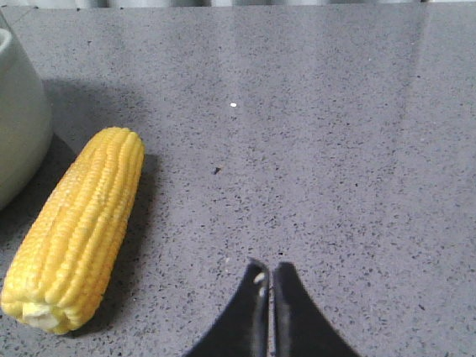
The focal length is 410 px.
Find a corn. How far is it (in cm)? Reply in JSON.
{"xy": [56, 280], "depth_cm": 21.4}
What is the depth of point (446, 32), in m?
0.510
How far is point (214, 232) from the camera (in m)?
0.288
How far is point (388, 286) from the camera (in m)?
0.253
